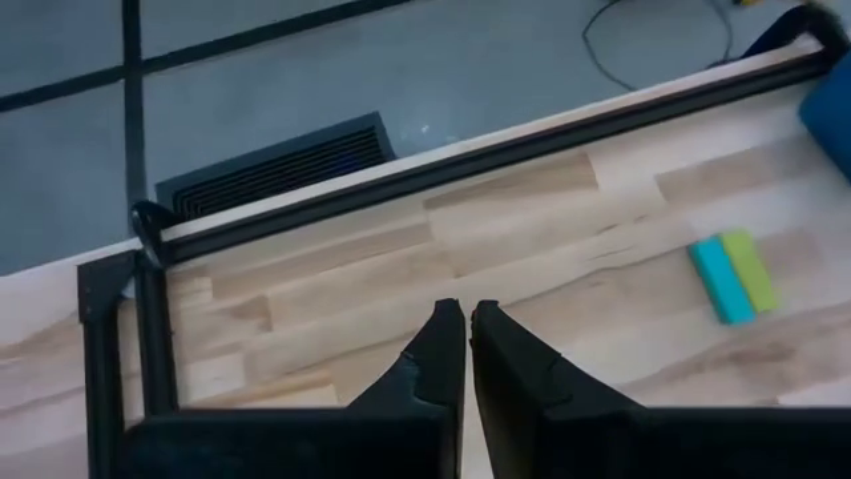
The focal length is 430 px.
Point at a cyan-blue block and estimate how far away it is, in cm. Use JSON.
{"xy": [728, 294], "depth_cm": 37.6}
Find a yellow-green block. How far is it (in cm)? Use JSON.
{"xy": [737, 240], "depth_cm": 38.9}
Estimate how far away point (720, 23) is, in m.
1.41
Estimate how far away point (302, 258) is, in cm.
43.7
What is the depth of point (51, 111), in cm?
158.0
